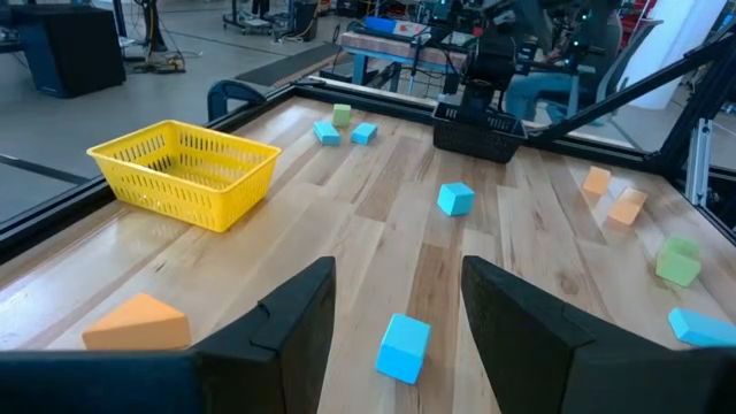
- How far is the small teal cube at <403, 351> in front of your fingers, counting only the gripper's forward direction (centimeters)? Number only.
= 10.5
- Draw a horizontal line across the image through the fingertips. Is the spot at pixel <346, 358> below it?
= yes
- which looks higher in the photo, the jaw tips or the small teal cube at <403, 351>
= the jaw tips
